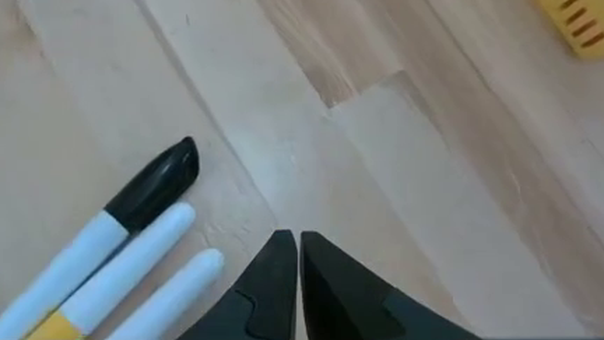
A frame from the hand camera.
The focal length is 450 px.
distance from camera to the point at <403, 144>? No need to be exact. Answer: 0.19 m
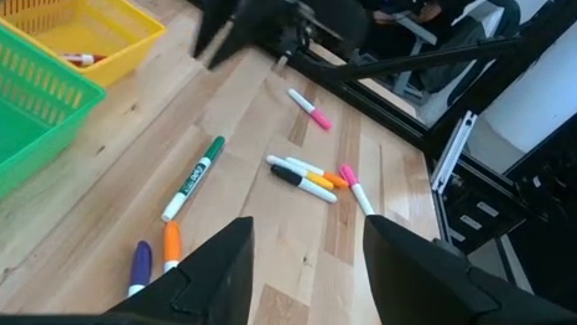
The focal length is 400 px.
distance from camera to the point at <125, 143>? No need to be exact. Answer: 0.37 m
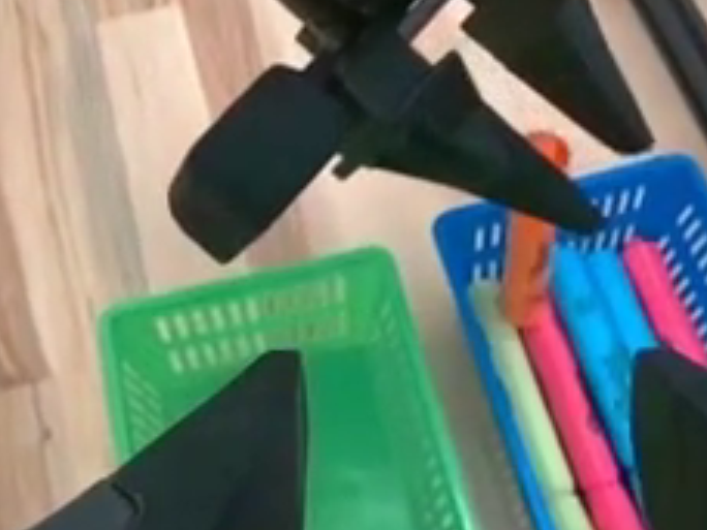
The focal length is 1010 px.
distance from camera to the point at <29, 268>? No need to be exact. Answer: 0.45 m
